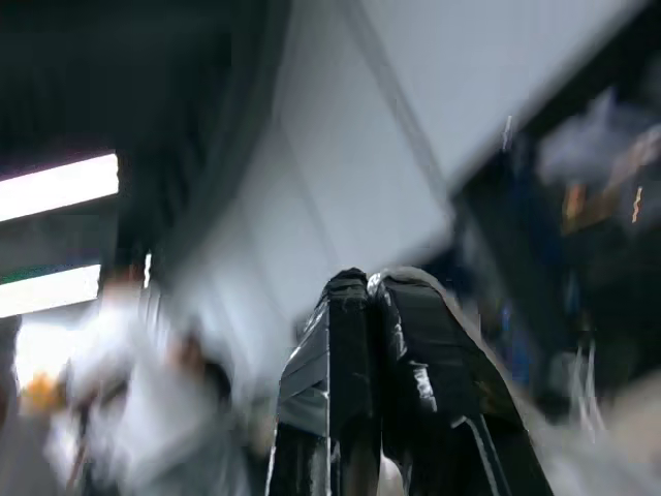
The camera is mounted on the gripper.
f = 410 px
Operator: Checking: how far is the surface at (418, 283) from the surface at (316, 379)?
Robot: Around 1.3 in, point to point.
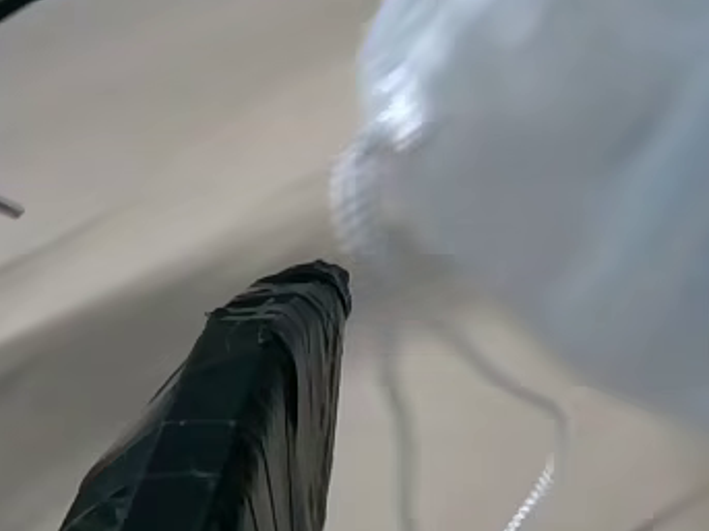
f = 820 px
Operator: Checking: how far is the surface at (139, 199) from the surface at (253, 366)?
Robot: Around 12.5 in, point to point.
